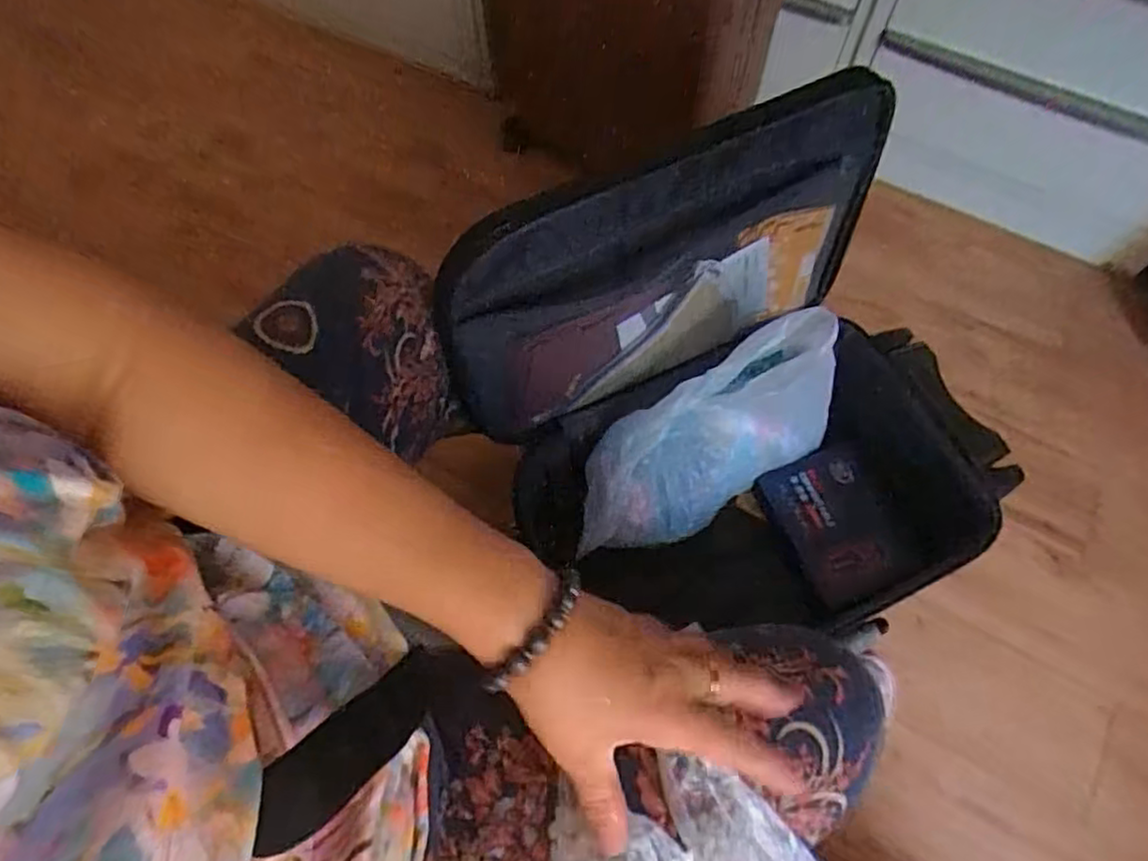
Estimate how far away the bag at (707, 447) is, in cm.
82.0
